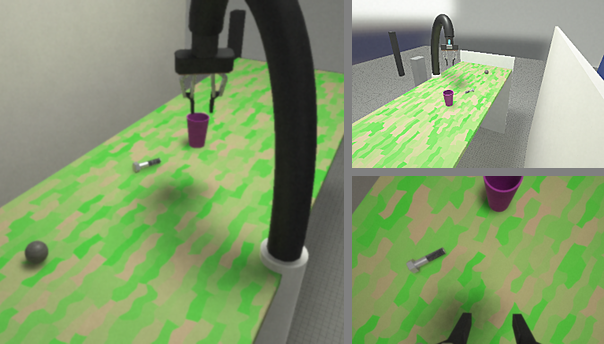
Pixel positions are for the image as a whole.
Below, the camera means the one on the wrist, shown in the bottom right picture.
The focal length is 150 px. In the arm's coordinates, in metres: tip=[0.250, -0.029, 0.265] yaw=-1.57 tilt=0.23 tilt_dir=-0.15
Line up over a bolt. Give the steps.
Bolt: at (424, 260)
Going straight down, the gripper lands at: (489, 295)
Error right in the picture: about -0.132 m
Error up in the picture: about 0.071 m
Picture right, in the arm's axes = (cos(yaw), sin(yaw)) = (cos(-1.57), sin(-1.57)) = (0.001, -1.000)
Picture up, in the arm's axes = (-sin(yaw), cos(yaw)) = (1.000, 0.001)
Move = error right * picture right + error up * picture up = -0.132 * (0.001, -1.000) + 0.071 * (1.000, 0.001) = (0.071, 0.132) m
Target = tip + move = (0.250, -0.029) + (0.071, 0.132) = (0.321, 0.103) m
Distance to move = sqrt(0.071^2 + 0.132^2) = 0.150 m
Already lined up (within 0.02 m)? 0.150 >= 0.02, so no
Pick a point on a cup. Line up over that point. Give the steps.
Cup: at (502, 183)
Going straight down, the gripper lands at: (489, 295)
Error right in the picture: about 0.022 m
Error up in the picture: about 0.229 m
Picture right, in the arm's axes = (cos(yaw), sin(yaw)) = (cos(-1.57), sin(-1.57)) = (0.001, -1.000)
Picture up, in the arm's axes = (-sin(yaw), cos(yaw)) = (1.000, 0.001)
Move = error right * picture right + error up * picture up = 0.022 * (0.001, -1.000) + 0.229 * (1.000, 0.001) = (0.229, -0.022) m
Target = tip + move = (0.250, -0.029) + (0.229, -0.022) = (0.479, -0.051) m
Distance to move = sqrt(0.229^2 + (-0.022)^2) = 0.230 m
Already lined up (within 0.02 m)? 0.230 >= 0.02, so no
